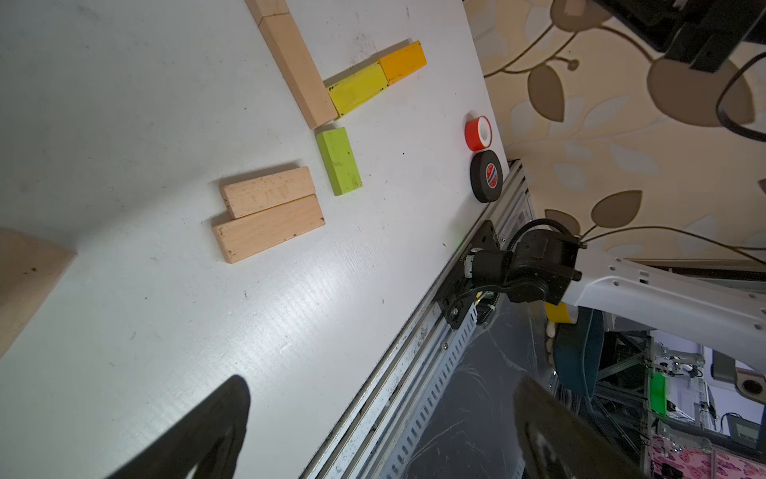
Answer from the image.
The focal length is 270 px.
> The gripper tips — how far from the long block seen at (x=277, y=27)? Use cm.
About 27.8 centimetres.
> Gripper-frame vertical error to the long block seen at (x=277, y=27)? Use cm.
Up 13.7 centimetres.
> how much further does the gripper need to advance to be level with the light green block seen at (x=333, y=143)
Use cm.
About 21.7 centimetres.
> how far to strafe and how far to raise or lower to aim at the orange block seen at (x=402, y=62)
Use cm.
Right 2.7 centimetres, up 12.2 centimetres.
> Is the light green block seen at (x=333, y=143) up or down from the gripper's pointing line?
Up.
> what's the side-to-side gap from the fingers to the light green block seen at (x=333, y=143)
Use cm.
Left 4.8 centimetres.
